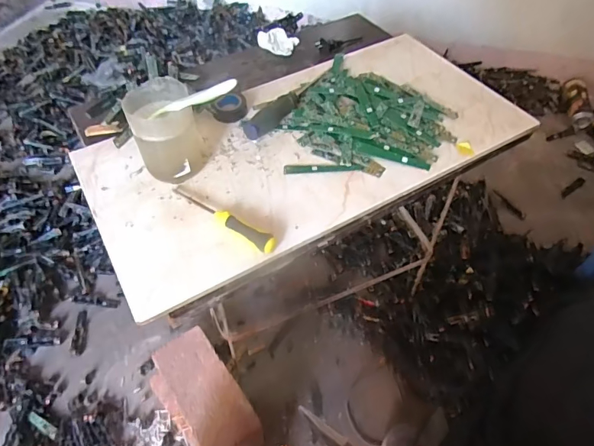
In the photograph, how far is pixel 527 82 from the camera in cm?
123.5

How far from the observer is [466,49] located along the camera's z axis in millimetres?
1296

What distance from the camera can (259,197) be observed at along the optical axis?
0.532 meters

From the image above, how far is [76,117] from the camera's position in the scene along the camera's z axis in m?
0.632

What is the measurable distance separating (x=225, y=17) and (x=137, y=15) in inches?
12.15

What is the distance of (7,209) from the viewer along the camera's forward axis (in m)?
1.025

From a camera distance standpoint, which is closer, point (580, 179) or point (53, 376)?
point (53, 376)

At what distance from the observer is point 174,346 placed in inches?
30.52

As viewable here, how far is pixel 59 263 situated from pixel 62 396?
0.287 meters

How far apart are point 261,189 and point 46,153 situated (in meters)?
0.887

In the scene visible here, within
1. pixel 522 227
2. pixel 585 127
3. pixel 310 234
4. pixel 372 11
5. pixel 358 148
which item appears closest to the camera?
pixel 310 234

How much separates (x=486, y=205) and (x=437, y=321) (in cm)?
36.2

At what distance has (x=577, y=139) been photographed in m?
1.150

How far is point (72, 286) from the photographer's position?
0.933 meters

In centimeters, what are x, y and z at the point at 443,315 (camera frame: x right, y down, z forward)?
(28.3, 17.7, 84.3)

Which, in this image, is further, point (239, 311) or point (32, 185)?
point (32, 185)

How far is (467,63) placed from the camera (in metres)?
1.318

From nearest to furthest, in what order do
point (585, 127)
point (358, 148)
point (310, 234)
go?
point (310, 234) < point (358, 148) < point (585, 127)

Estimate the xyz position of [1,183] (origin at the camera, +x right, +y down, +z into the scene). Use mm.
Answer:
(-730, -97, 1083)

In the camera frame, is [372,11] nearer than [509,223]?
No

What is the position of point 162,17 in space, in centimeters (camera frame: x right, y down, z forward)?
(-45.8, -69.9, 148.8)

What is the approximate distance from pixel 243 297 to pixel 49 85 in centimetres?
93.9

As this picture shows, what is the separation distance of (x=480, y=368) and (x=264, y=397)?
1.277 ft
